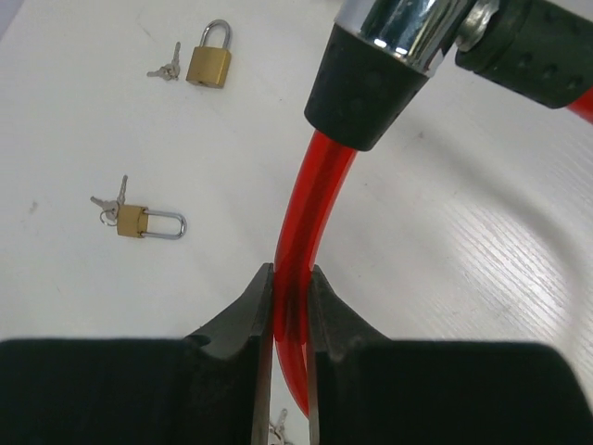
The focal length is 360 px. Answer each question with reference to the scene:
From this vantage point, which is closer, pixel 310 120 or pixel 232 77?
pixel 310 120

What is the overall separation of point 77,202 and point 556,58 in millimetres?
424

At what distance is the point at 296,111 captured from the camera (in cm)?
29.0

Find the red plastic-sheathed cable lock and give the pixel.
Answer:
[298,213]

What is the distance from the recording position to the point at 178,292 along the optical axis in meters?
0.328

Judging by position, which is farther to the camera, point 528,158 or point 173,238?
point 173,238

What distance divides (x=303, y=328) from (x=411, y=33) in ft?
0.305

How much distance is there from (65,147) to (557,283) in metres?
0.467

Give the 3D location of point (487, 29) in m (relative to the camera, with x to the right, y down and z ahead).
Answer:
(0.037, -0.039, 0.070)

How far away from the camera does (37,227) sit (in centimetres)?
40.4

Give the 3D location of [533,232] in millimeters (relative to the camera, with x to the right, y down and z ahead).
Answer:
(148, 3, 226)

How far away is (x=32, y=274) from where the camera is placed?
40.5cm

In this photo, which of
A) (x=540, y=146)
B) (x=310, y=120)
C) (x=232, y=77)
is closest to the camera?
(x=310, y=120)

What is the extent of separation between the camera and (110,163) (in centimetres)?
36.5

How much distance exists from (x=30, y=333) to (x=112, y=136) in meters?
0.244

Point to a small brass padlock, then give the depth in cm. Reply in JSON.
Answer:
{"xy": [132, 221], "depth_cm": 33.5}

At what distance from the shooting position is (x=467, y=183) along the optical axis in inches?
9.50

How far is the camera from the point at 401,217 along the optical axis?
25.7cm

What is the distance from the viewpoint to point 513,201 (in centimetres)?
23.1
